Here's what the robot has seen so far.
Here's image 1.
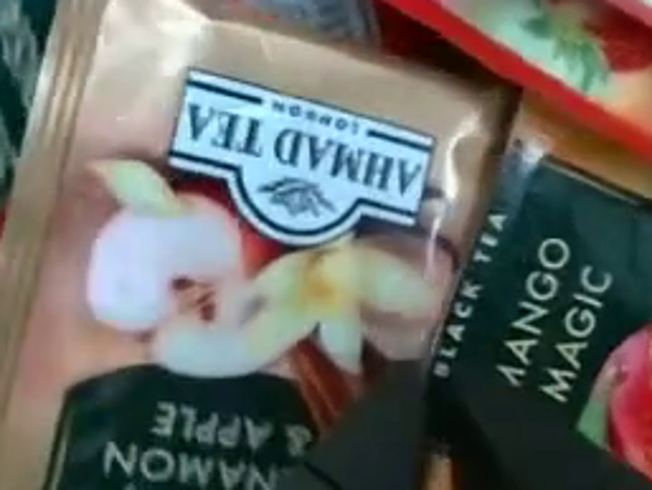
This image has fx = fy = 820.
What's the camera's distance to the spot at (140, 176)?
~4.1 inches
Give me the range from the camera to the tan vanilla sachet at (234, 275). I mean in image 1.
~4.2 inches
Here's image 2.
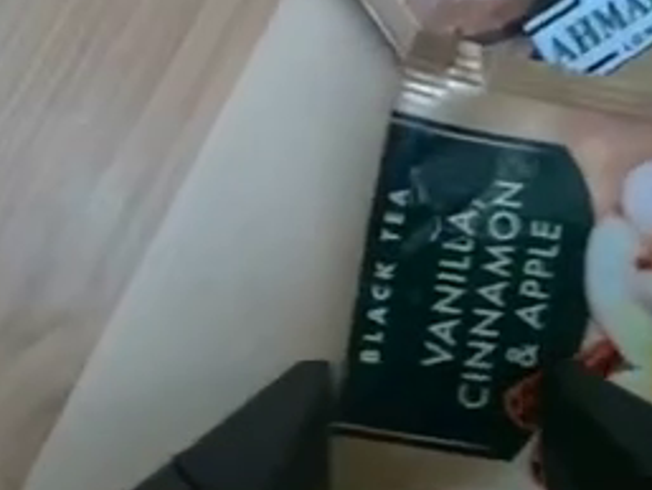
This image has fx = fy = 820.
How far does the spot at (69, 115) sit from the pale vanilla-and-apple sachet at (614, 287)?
~2.9 inches
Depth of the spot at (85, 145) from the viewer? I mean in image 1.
~4.1 inches
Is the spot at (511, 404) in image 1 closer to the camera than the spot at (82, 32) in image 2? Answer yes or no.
Yes
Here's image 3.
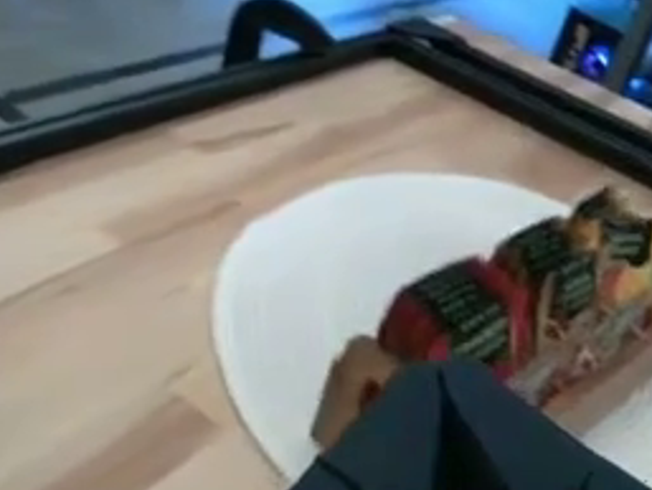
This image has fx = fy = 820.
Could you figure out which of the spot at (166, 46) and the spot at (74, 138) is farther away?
The spot at (166, 46)
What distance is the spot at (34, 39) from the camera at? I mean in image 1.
~4.2 inches
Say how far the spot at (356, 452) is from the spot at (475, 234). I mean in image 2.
~1.2 inches
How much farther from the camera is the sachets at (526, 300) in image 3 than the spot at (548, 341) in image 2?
10.7 inches
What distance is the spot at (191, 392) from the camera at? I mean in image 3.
~15.9 inches
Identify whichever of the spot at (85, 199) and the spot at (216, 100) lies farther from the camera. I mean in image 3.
The spot at (216, 100)
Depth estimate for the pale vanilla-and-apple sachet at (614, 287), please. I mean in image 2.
~4.1 inches
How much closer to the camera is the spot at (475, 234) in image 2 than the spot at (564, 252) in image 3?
11.7 inches
